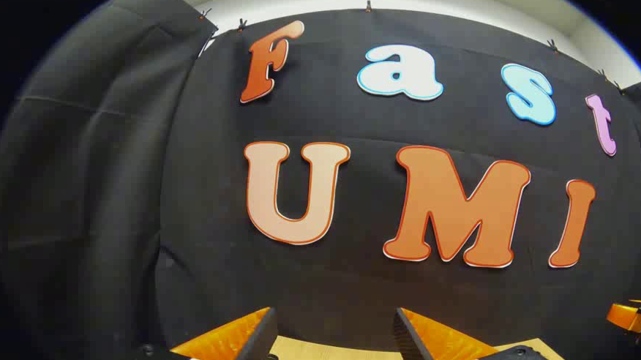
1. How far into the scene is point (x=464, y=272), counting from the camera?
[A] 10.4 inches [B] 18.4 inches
B
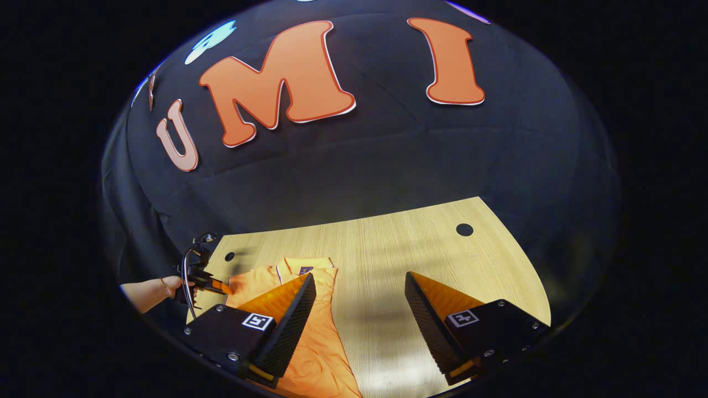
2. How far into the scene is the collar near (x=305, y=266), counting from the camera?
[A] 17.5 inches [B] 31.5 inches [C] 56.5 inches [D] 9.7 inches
A
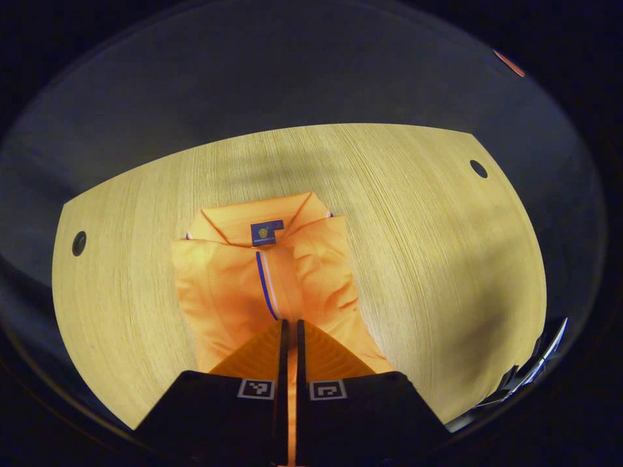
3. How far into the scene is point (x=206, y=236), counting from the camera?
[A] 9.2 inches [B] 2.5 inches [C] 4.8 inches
A
